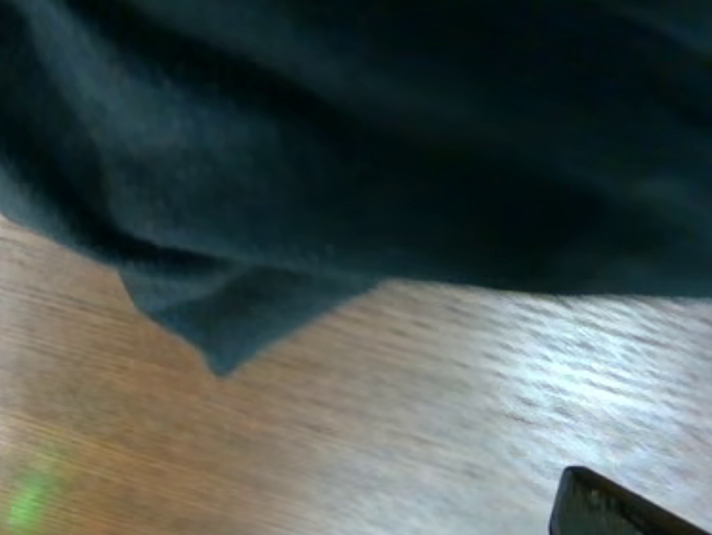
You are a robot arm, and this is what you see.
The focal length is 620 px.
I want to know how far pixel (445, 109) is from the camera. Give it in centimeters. The camera is 10.3 centimeters from pixel (445, 109).
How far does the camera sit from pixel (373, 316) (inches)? Looks like 5.0 inches.
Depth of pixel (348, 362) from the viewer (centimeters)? I'd estimate 13.4 centimeters.
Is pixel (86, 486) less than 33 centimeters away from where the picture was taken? Yes.
